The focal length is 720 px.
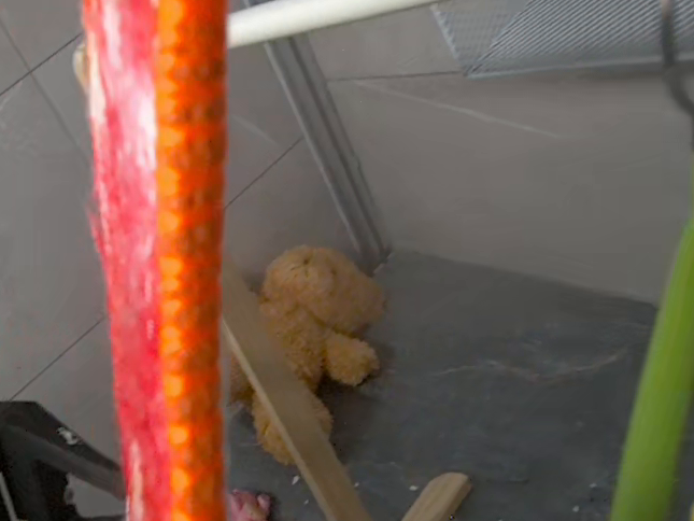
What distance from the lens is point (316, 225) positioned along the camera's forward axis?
972 mm

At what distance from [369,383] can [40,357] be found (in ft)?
1.21

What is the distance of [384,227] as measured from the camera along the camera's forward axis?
1013 mm

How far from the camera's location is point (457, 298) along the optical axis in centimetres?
87.4

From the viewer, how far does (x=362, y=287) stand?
2.848ft

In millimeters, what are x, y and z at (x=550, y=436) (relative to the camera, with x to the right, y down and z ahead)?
(171, 147, 673)

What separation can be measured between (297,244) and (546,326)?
1.071 feet

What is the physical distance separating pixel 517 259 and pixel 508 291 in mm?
35

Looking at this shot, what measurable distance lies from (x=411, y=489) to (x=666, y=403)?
0.52 m

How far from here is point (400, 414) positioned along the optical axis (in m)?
0.76

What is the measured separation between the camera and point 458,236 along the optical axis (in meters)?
0.91

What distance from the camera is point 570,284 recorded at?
2.699 ft

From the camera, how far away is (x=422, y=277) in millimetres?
938

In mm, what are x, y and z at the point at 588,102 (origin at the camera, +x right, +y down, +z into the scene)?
(198, -124, 685)
